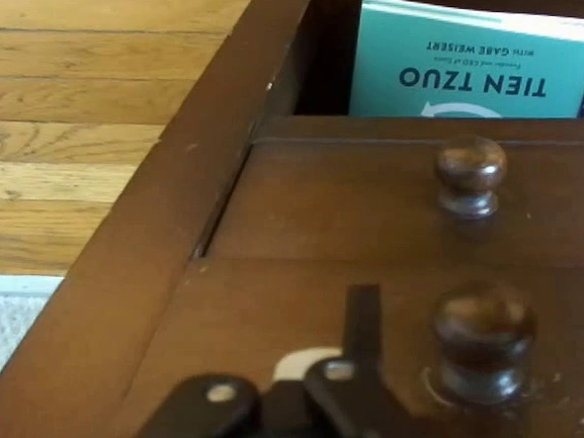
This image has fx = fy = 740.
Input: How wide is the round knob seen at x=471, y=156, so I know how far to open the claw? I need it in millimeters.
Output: 23
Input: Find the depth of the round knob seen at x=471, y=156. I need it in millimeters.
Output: 271
